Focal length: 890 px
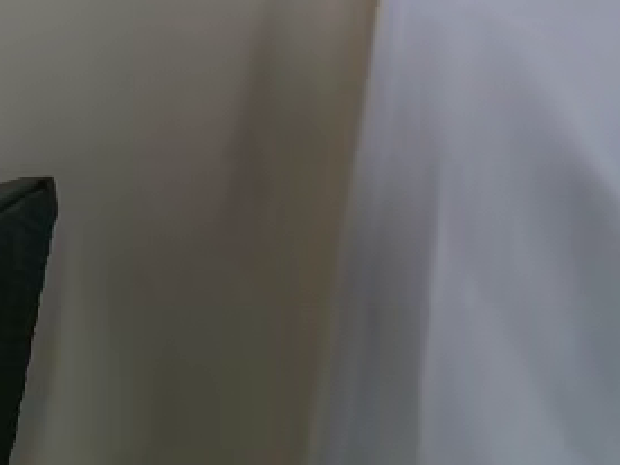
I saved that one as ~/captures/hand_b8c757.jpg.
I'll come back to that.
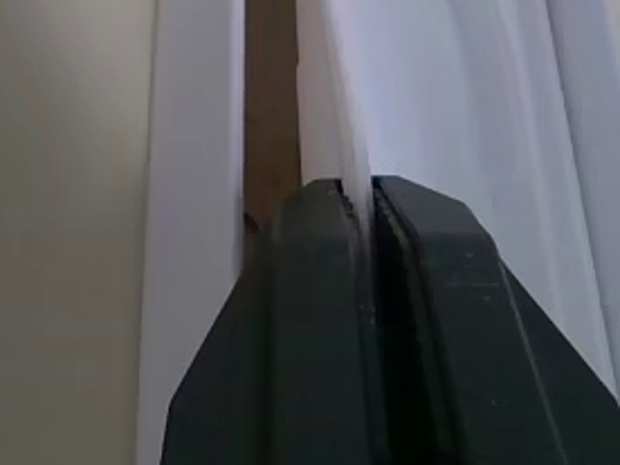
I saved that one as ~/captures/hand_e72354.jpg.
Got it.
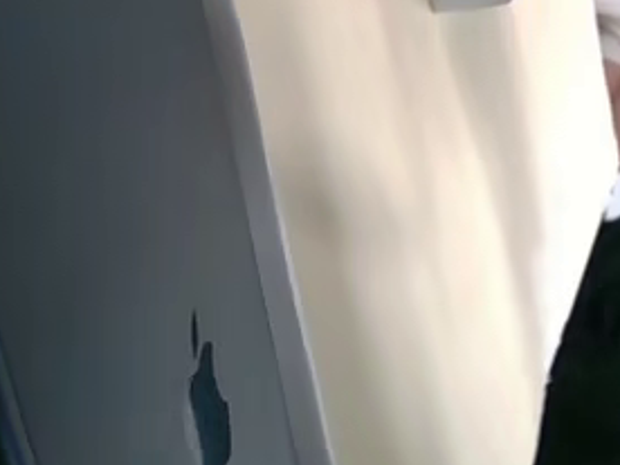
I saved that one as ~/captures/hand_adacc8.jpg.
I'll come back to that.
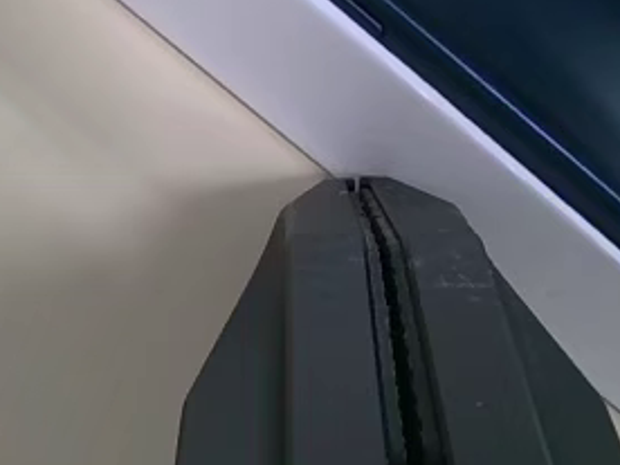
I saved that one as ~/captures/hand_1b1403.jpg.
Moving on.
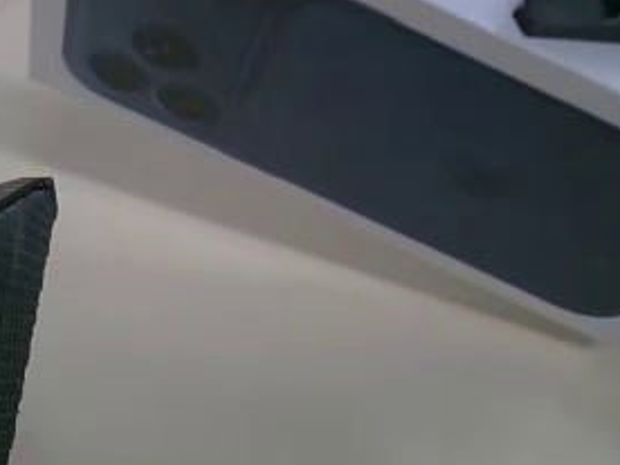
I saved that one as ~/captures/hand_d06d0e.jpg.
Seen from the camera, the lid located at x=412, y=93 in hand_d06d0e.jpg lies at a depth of 19.3 cm.
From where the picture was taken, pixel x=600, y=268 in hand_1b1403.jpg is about 9.4 cm away.
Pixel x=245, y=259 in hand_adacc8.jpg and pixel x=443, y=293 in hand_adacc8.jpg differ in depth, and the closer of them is pixel x=245, y=259 in hand_adacc8.jpg.
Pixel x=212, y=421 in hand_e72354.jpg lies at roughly 6.5 cm from the camera.
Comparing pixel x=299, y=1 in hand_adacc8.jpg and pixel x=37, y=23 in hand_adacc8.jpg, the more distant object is pixel x=299, y=1 in hand_adacc8.jpg.
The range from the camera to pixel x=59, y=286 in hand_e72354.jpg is 10.1 cm.
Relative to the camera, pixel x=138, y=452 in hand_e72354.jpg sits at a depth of 10.2 cm.
